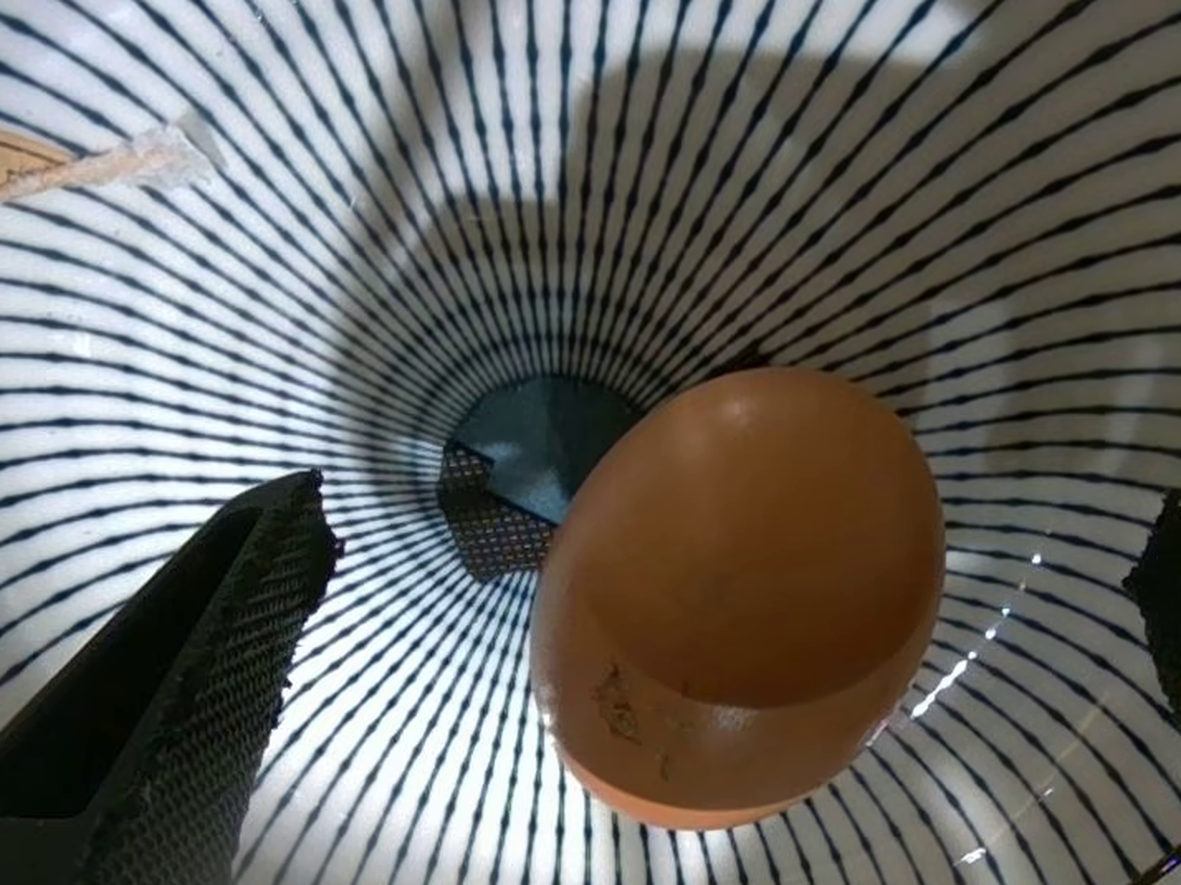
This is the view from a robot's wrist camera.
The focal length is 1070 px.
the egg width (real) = 4 cm
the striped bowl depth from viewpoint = 13 cm
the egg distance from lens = 10 cm
